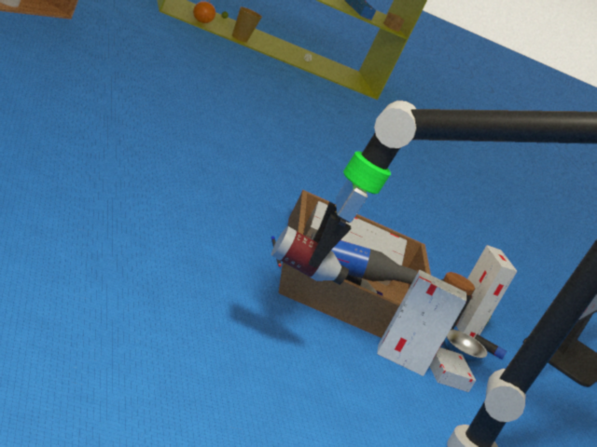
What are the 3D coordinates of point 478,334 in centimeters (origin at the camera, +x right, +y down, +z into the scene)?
(37.3, 23.1, 220.9)

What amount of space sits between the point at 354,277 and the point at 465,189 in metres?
1.247

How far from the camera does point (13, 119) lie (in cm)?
217.7

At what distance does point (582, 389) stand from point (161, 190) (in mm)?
968

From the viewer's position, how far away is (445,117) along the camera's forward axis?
5.293 ft

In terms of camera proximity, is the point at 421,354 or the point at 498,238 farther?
the point at 498,238

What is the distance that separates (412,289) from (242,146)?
901mm

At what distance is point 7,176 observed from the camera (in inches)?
75.96

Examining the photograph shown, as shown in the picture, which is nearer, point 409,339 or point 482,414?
point 482,414

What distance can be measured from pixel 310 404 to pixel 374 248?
0.603 metres

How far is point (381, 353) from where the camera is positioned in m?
1.945

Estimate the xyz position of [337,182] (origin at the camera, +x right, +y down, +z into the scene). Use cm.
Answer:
(10.0, -10.4, 274.9)

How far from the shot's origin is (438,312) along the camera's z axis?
1.905 m

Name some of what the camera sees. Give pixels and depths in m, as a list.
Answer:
- battery [491, 346]: 2.175 m

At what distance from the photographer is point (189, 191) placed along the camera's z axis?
225.2 cm

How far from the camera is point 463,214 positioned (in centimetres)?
299.8

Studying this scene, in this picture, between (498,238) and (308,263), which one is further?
(498,238)

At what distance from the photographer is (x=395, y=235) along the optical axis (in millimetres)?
2359
